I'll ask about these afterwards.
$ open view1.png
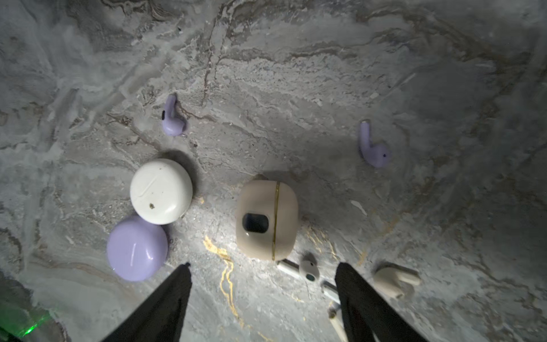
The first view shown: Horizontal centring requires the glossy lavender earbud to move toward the right.
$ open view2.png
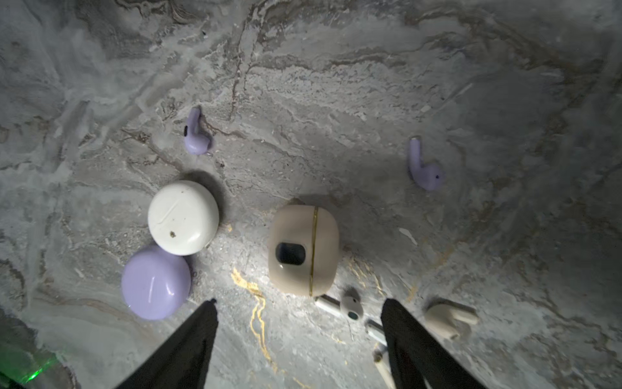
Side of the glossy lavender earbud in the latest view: left.
